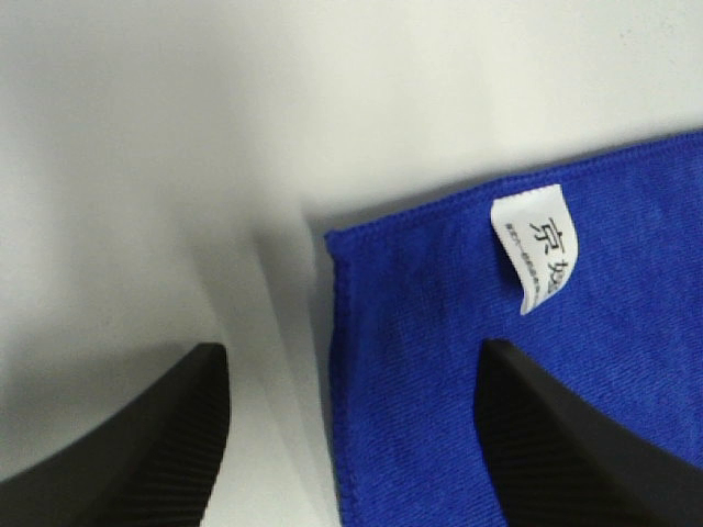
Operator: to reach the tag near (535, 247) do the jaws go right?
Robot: yep
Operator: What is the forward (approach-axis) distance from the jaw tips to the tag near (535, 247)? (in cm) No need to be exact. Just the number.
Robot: 4
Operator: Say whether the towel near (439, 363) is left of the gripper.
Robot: nope
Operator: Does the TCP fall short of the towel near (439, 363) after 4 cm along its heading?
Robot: nope
